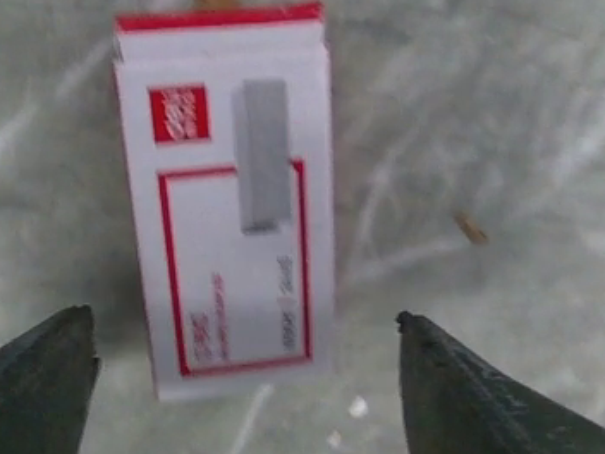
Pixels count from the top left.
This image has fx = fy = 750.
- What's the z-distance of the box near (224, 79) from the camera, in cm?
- It's 12.9 cm away.
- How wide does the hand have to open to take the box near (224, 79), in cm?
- I'd say 3.7 cm.
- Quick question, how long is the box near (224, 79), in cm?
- Probably 7.4 cm.
